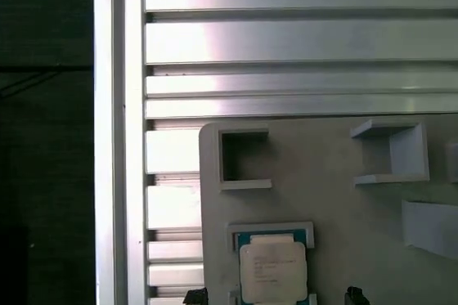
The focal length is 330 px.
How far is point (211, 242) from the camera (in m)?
0.23
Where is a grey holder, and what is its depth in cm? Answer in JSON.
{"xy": [394, 142], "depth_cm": 22.1}
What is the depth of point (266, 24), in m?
0.24
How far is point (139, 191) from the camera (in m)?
0.23
